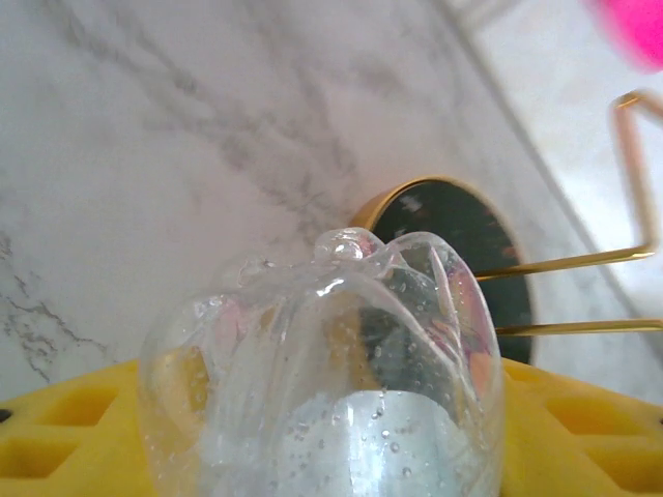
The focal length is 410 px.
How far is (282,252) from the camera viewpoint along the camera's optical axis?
0.650 feet

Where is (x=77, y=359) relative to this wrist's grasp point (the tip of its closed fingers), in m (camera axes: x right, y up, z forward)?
(-0.092, -0.011, 0.049)

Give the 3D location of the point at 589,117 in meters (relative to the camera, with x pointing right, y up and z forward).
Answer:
(0.203, 0.101, 0.314)

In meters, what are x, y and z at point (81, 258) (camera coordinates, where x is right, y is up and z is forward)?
(-0.093, -0.004, 0.151)

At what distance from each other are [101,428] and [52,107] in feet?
0.469

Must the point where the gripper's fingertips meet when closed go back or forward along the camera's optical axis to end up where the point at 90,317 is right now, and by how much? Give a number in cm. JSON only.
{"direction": "forward", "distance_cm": 5.3}

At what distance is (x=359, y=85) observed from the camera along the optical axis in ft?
0.815

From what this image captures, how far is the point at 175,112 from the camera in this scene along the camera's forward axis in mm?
181

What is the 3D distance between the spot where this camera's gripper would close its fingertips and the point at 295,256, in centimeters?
11.1

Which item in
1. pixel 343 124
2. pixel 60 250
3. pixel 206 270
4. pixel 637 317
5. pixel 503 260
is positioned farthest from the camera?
pixel 637 317

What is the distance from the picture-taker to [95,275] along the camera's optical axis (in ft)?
0.499

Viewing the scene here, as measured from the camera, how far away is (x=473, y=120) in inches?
12.24

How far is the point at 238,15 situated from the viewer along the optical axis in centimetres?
20.9

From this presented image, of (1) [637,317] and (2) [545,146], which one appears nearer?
(2) [545,146]

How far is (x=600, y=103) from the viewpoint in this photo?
0.992 ft

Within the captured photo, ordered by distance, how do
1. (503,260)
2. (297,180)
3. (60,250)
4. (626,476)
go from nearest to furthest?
(626,476) < (60,250) < (297,180) < (503,260)

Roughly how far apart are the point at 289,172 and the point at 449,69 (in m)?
0.175

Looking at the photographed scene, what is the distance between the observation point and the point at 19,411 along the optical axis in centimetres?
6.5

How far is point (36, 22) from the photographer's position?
156 mm

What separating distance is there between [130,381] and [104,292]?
0.301 feet

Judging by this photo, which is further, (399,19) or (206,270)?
(399,19)

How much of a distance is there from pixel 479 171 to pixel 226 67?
0.641ft

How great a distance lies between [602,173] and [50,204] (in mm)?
384

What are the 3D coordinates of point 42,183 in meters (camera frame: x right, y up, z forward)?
(-0.106, 0.023, 0.148)

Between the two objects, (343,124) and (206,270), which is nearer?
(206,270)

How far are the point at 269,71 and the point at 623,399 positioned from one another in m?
0.204

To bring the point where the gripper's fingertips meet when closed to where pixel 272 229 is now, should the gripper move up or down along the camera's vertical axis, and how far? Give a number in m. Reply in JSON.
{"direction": "up", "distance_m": 0.038}
